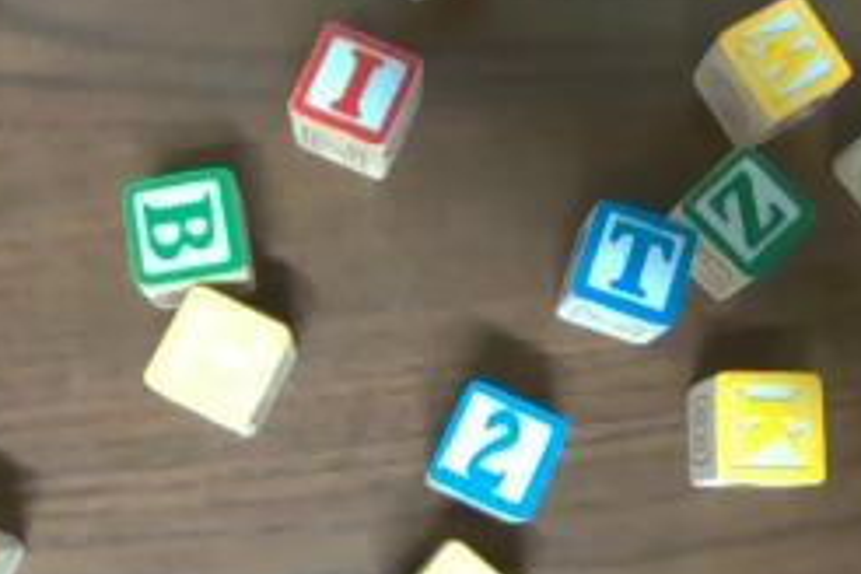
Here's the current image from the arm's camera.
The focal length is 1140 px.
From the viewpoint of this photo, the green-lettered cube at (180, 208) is 310 millimetres away.
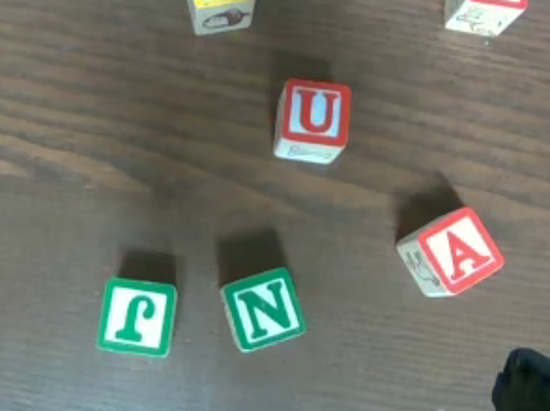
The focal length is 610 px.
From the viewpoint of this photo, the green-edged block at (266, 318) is 256 millimetres away.
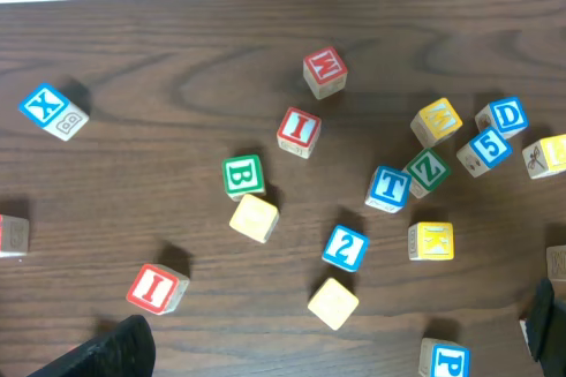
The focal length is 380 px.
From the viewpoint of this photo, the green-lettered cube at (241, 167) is 310 millimetres away.
